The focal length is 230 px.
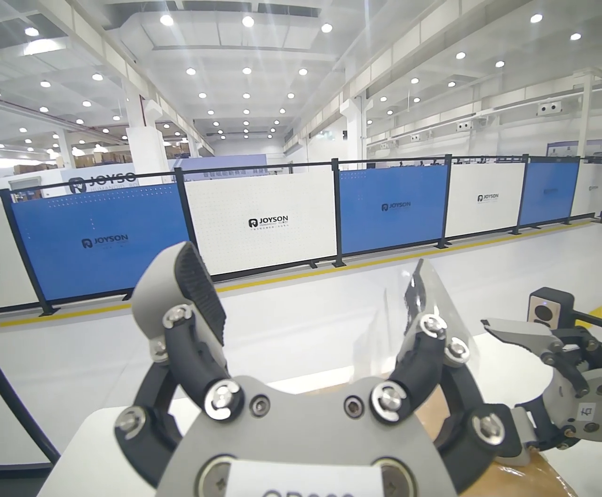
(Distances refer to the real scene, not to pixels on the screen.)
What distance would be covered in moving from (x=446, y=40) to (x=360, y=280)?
6.78 meters

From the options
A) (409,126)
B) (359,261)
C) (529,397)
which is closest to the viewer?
(529,397)

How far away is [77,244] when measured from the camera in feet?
6.13

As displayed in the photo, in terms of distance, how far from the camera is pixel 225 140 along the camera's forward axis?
7548 mm

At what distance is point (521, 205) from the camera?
3148 mm

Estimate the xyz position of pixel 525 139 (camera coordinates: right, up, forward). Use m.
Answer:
(5.527, 2.760, 5.232)

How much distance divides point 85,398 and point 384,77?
919.4cm

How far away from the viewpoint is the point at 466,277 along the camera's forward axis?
2123 mm

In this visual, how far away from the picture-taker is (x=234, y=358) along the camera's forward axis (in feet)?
4.54

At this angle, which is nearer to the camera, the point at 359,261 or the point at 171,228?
the point at 171,228

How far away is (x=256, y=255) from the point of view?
2.40 meters

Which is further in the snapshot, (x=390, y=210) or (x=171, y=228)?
(x=390, y=210)

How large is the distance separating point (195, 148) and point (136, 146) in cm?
195.4

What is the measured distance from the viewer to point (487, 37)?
4694mm

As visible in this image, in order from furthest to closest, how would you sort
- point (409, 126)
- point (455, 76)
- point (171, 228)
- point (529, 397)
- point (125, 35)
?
point (409, 126)
point (455, 76)
point (125, 35)
point (171, 228)
point (529, 397)

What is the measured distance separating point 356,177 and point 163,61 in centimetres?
713.2

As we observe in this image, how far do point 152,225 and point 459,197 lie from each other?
3531 mm

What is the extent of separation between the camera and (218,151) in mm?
7556

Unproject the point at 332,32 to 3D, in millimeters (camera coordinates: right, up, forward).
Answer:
(637, 5665, 5574)

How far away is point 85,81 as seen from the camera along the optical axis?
17.222 ft

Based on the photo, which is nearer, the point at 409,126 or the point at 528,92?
the point at 528,92

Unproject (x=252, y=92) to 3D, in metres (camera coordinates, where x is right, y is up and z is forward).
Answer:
(-1.840, 5.174, 7.290)

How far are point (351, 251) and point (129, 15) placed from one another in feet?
23.25
